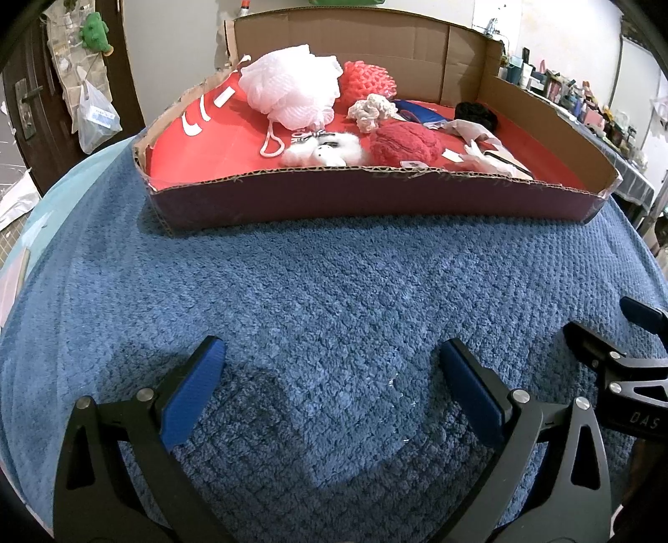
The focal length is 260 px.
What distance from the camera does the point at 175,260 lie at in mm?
128

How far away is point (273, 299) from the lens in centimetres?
11.6

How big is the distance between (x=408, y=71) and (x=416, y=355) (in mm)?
356

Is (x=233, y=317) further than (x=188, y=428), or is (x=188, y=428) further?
(x=233, y=317)

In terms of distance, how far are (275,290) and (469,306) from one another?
95 millimetres

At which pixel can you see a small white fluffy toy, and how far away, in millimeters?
(326, 153), 155 millimeters

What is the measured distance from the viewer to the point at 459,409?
0.085 metres

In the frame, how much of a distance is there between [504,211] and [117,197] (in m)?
0.317

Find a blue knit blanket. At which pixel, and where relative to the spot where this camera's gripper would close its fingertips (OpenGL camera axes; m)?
(334, 293), offset (0.002, 0.023, 0.012)

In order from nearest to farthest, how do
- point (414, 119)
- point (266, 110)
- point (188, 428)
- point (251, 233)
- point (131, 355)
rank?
point (188, 428) → point (131, 355) → point (251, 233) → point (266, 110) → point (414, 119)

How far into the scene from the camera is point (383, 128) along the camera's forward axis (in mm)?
155

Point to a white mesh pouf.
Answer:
(292, 92)

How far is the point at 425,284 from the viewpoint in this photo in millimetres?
122

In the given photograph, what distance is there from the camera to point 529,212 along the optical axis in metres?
0.142

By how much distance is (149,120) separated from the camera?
103.0 centimetres

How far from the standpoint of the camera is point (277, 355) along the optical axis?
10.0cm

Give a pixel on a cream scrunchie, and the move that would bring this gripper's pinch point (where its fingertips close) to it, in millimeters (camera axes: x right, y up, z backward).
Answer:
(372,111), offset (34, 164, -55)

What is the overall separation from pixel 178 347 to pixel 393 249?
0.118 m

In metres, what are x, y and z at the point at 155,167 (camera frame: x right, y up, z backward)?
(-0.095, 0.053, -0.108)

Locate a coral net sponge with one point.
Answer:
(368, 79)

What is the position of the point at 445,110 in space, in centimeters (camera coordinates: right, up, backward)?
(16.5, 22.6, -29.6)

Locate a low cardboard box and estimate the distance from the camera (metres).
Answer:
(368,196), 0.126 metres

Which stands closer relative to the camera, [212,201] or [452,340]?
[452,340]
